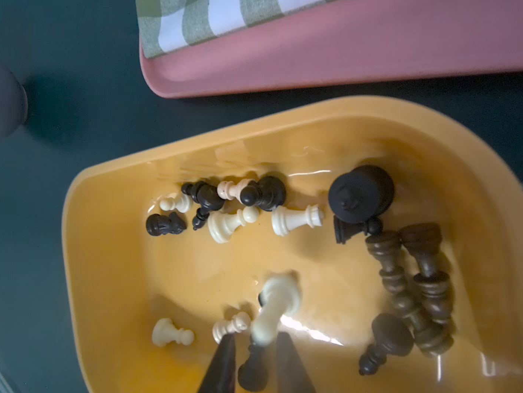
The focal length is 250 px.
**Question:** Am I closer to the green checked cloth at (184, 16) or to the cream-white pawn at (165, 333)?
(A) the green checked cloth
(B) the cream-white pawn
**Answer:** B

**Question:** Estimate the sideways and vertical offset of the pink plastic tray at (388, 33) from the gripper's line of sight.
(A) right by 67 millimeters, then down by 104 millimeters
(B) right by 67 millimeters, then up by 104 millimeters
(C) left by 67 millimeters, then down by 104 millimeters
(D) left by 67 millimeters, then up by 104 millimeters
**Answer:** B

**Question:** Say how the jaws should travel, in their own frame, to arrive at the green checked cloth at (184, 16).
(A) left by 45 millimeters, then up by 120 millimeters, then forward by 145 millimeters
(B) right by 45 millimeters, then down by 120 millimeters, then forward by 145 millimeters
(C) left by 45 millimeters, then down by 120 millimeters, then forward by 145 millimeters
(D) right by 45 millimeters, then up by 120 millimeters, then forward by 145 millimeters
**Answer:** A

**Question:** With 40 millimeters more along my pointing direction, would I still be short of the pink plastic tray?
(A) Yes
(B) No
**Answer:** A

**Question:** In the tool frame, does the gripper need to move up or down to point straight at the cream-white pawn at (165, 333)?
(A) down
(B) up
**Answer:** A

